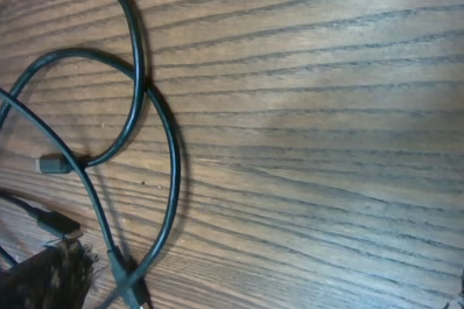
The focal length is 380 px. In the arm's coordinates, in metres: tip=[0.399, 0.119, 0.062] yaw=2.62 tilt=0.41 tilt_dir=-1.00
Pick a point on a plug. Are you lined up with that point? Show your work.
Plug: at (136, 297)
Going straight down, the gripper lands at: (343, 170)
Gap right in the picture ≈ -0.117 m
Gap up in the picture ≈ -0.095 m
Picture right, in the arm's axes = (cos(yaw), sin(yaw)) = (cos(2.62), sin(2.62)) = (-0.867, 0.498)
Picture up, in the arm's axes = (-sin(yaw), cos(yaw)) = (-0.498, -0.867)
Move = gap right × picture right + gap up × picture up = -0.117 × (-0.867, 0.498) + (-0.095) × (-0.498, -0.867) = (0.149, 0.024) m
Goal = tip + move = (0.399, 0.119) + (0.149, 0.024) = (0.548, 0.143) m
Distance to move = √(0.149² + 0.024²) = 0.151 m
Lined up (within 0.02 m)? 0.151 ≥ 0.02, so no
